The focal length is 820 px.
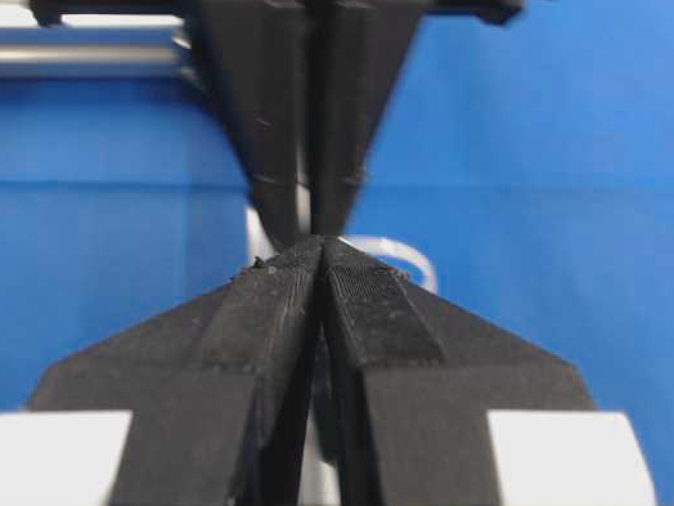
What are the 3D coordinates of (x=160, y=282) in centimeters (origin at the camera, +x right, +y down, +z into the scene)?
(-6.1, 1.0, 28.0)

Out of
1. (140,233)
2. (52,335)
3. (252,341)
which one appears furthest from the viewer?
(140,233)

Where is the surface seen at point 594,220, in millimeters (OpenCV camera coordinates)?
(100, -12, 319)

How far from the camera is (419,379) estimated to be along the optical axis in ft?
0.244

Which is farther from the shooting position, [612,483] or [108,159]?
[108,159]

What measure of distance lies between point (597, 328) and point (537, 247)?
0.126ft

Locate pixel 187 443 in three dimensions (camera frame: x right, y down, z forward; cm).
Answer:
(-1.2, 1.6, 6.7)

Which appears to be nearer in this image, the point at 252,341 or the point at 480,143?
the point at 252,341

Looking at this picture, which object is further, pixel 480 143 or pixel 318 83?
pixel 480 143

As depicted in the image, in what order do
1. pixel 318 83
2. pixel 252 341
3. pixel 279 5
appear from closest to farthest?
pixel 252 341, pixel 279 5, pixel 318 83

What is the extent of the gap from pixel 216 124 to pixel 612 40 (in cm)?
19.9

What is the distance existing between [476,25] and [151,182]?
7.12 inches

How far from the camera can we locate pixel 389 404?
0.071m

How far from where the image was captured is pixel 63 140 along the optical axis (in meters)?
0.316

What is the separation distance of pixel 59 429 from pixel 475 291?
23.5 cm

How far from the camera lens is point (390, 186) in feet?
1.050

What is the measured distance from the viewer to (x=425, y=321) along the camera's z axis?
3.73 inches

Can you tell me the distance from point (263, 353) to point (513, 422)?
0.028 metres

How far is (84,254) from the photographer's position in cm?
28.4

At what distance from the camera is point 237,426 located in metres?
0.069

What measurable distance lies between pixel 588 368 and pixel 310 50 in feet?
0.468

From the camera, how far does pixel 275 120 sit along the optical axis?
0.199m

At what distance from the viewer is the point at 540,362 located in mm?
78
